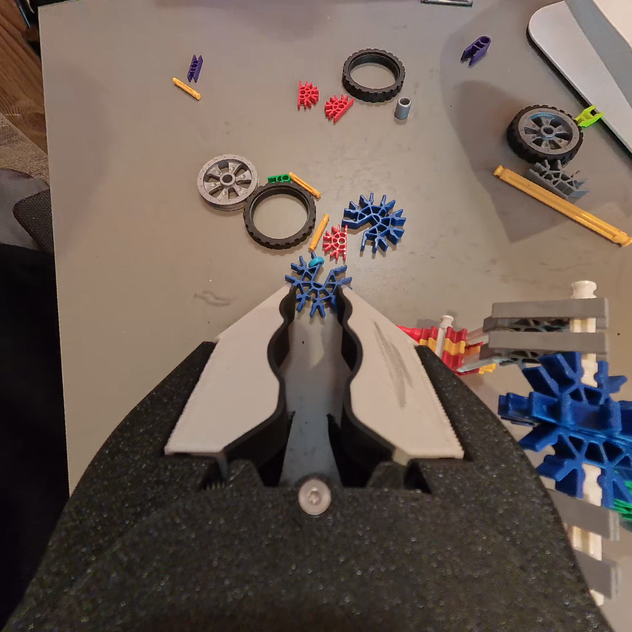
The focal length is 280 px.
farther from viewpoint the part-built model at 577,410 vs the grey wheel hub at 227,182: the grey wheel hub
the long yellow rod at 563,206 depth (from camera): 0.17 m
distance from camera to the tyred wheel at 545,134: 0.18 m
depth of the blue snowflake connector at 317,287: 0.16 m
camera range to the spot at pixel 486,270: 0.16 m
the grey table at 128,274 observed depth: 0.17 m
the part-built model at 577,410 to the grey wheel hub at 227,182 dist: 0.20 m
the spot at pixel 366,89 depth value: 0.20 m
